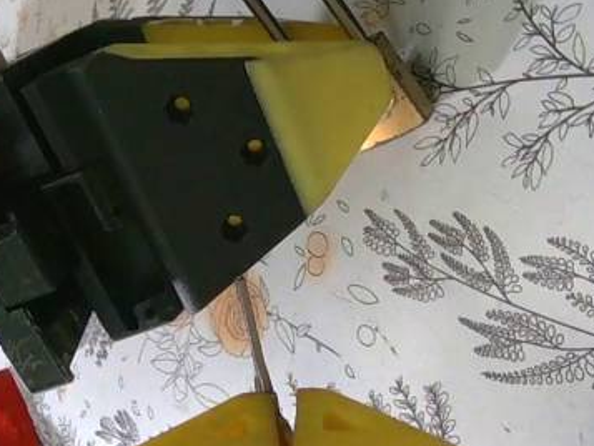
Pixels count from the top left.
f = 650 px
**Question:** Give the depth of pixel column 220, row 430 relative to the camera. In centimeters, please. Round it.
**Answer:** Around 8 cm.

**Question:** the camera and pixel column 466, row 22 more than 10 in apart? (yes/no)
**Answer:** no

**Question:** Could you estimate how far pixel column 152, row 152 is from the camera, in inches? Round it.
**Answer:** About 5 in from the camera.

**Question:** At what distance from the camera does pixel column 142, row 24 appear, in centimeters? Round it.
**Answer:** 17 cm, roughly.

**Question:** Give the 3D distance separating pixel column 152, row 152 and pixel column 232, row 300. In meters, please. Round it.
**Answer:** It's about 0.11 m.

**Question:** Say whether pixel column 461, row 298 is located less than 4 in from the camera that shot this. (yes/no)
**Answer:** no

